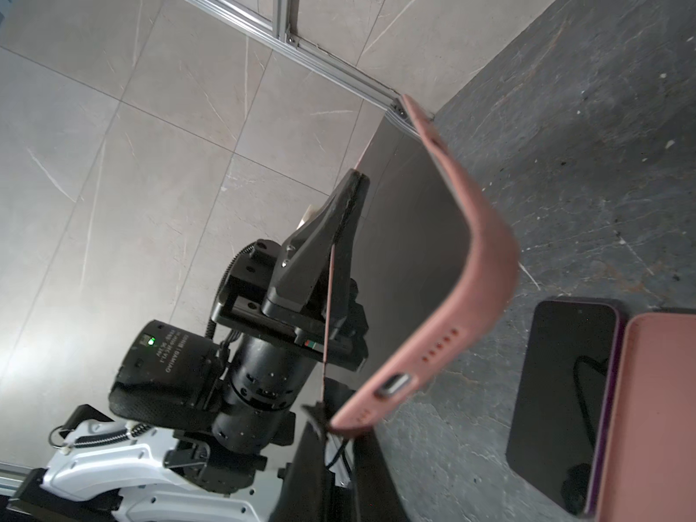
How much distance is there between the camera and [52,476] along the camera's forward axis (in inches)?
10.49

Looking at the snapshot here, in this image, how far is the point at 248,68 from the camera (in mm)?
700

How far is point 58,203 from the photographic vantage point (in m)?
0.591

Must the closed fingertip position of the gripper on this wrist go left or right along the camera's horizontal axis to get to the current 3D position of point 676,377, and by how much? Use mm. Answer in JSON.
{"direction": "right", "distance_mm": 213}

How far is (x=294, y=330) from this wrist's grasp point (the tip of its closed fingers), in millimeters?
83

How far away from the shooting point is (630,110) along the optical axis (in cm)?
28.0

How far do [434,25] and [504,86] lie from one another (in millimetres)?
195

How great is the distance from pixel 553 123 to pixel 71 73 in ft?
2.946

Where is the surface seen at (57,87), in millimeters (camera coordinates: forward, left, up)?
(596, 612, 343)

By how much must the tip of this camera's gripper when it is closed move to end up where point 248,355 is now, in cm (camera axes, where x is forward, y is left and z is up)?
(8.7, 5.9, -0.5)

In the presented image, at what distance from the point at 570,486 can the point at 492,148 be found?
0.409m

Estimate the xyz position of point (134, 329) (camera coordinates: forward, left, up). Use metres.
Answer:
(0.622, 0.465, -0.141)

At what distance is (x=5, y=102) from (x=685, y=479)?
1.064 m

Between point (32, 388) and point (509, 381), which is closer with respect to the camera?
point (509, 381)

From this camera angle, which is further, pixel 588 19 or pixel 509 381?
pixel 588 19

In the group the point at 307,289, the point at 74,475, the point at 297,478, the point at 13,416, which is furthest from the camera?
the point at 13,416

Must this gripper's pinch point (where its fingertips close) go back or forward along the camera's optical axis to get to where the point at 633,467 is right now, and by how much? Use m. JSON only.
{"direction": "forward", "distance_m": 0.103}

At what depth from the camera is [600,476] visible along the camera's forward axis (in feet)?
0.683

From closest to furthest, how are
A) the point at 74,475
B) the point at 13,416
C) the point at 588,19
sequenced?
1. the point at 74,475
2. the point at 588,19
3. the point at 13,416

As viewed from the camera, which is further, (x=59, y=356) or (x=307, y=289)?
(x=59, y=356)

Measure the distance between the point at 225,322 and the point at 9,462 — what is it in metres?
0.802

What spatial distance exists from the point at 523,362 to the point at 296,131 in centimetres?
66.0

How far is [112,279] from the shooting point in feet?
2.009

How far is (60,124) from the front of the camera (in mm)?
596

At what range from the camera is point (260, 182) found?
701 mm

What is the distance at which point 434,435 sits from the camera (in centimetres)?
37.2

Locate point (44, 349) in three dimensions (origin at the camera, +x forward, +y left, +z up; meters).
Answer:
(0.577, 0.623, -0.170)
